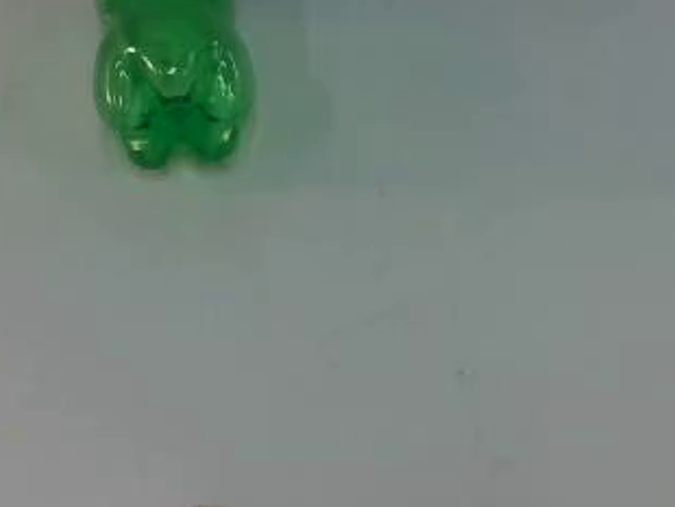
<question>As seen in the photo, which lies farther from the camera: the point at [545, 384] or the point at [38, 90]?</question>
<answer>the point at [38, 90]</answer>
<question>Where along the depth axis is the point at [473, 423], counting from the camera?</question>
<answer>~0.447 meters</answer>
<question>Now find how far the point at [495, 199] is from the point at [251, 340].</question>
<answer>~0.113 meters</answer>
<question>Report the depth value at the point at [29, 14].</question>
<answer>~0.579 meters</answer>
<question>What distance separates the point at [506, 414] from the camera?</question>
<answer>~0.450 meters</answer>
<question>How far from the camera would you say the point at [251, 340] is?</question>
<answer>~0.469 meters</answer>
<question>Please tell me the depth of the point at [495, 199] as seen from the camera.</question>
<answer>~0.511 meters</answer>
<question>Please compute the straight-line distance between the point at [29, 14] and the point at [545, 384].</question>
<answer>~0.283 meters</answer>
